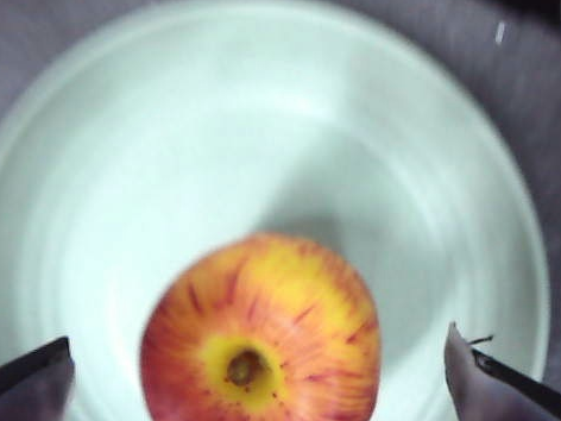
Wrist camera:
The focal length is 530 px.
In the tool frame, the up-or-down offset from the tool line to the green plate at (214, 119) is 5 cm up.
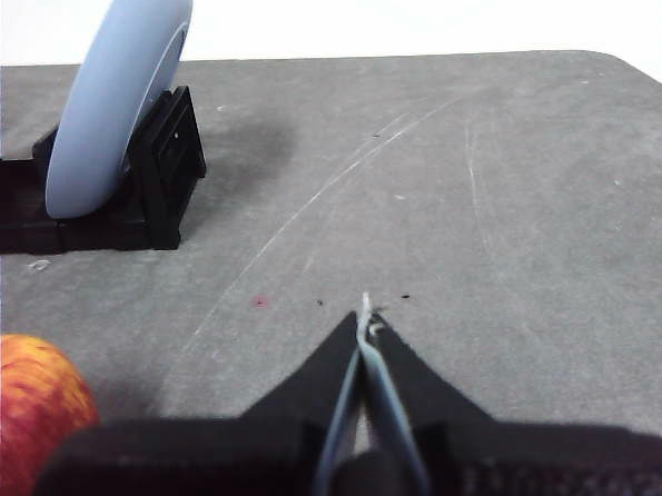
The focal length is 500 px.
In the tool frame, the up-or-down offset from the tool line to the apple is 5 cm down.
